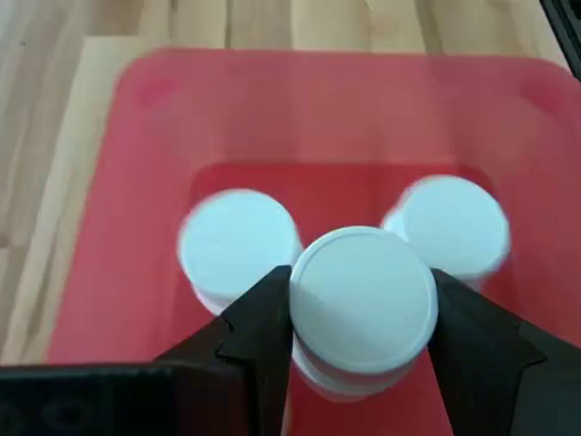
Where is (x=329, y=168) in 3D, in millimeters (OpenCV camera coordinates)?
(22, -27, 216)

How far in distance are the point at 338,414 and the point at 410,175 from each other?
0.126 metres

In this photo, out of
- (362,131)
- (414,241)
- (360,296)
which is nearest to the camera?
(360,296)

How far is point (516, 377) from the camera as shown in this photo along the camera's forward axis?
58 millimetres

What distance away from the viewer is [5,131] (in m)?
0.233

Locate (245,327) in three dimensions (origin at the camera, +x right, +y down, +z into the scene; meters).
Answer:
(-0.008, 0.020, 0.073)

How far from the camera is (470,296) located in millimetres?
82

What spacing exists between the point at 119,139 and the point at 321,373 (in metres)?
0.114

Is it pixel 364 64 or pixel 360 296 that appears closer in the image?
pixel 360 296

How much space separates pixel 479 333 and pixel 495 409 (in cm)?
1.3

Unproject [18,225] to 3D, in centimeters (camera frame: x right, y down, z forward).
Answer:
(-13.4, 0.4, 20.7)

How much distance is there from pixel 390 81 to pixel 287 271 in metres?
0.109

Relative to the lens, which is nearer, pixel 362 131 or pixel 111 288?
pixel 111 288

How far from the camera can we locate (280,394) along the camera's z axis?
3.50 inches

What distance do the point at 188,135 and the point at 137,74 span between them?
42mm

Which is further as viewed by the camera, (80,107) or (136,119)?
(80,107)

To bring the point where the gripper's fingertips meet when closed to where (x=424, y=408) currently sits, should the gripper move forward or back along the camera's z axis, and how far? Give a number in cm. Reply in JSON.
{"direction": "forward", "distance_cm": 5.4}

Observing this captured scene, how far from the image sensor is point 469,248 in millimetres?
115

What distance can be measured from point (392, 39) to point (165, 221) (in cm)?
18.8

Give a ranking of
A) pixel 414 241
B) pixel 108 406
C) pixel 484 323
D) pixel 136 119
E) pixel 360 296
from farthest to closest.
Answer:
pixel 136 119 > pixel 414 241 > pixel 360 296 > pixel 484 323 > pixel 108 406

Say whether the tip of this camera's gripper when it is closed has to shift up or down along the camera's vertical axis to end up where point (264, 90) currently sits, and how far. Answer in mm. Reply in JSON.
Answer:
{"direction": "up", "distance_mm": 77}

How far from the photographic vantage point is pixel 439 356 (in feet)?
0.288

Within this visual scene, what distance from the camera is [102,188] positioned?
138mm

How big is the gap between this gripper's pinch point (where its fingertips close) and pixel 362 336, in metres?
0.024

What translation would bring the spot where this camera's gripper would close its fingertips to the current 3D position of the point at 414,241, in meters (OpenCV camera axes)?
(0.017, -0.013, 0.009)

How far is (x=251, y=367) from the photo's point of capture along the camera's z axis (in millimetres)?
66

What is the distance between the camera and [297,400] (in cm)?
16.5
